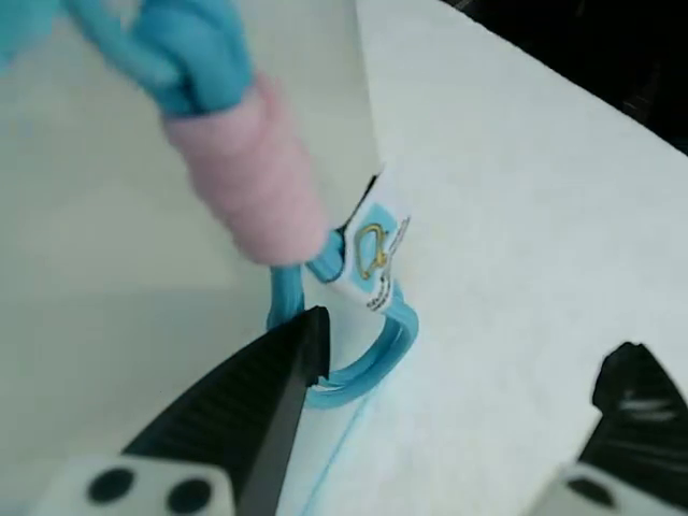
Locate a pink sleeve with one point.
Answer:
(253, 177)

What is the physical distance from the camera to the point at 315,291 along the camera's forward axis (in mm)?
252

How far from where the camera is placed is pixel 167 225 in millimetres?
262

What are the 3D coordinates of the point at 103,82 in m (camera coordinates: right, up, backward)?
(-0.157, 0.110, -0.303)

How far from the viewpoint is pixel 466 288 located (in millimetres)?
261

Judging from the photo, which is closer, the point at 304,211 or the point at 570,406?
the point at 304,211

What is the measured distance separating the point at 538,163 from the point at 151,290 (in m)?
0.238

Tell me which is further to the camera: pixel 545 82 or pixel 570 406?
pixel 545 82

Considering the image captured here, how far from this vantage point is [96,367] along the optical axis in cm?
22.5

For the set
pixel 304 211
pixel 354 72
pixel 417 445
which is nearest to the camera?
pixel 304 211

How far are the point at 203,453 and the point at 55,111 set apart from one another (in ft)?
0.922

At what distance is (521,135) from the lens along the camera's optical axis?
1.032 feet

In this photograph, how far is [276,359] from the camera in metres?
0.114

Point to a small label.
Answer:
(371, 253)

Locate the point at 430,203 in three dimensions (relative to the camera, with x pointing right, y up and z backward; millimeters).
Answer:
(44, 32, -284)

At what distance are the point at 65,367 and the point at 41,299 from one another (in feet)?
0.125

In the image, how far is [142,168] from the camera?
276 millimetres

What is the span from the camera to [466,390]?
235mm
